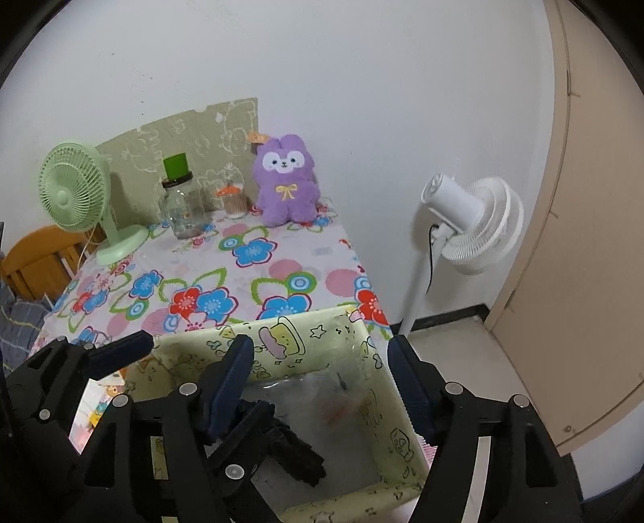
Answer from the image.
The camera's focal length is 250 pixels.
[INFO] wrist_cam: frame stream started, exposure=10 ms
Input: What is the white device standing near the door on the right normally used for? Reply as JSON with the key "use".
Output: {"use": "blowing air to cool people or a room"}
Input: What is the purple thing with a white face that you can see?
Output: a plush toy
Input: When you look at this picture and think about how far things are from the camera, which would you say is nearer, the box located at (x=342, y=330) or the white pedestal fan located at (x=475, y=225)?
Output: the box
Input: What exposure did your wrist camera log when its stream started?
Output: 10 ms
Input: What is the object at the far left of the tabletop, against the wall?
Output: It is a mint green desk fan.
